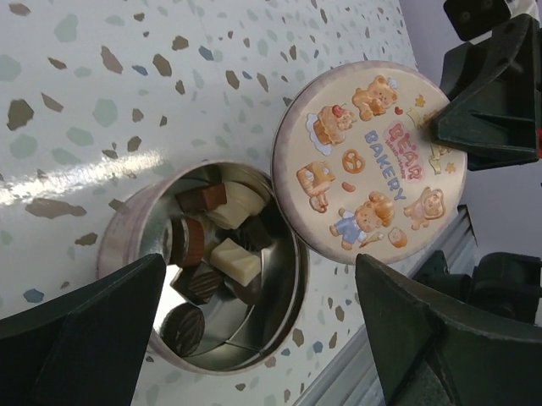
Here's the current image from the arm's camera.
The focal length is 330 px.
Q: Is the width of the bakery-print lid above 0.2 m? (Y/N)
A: N
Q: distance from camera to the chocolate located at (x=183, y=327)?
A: 0.222 m.
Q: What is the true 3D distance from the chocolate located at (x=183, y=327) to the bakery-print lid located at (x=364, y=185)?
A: That's roughly 0.153 m.
